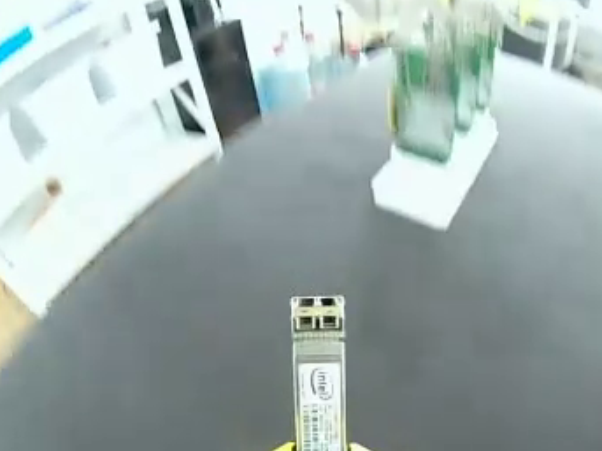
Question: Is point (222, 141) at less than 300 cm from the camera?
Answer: yes

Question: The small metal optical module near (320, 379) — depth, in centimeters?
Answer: The small metal optical module near (320, 379) sits about 9.5 cm away.

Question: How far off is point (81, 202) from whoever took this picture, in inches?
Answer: Approximately 63.8 in.

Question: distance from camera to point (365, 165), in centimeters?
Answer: Roughly 42.2 cm.

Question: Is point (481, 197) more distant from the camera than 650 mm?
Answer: no

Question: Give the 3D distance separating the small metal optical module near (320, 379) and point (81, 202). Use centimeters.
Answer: Just about 188.7 cm.

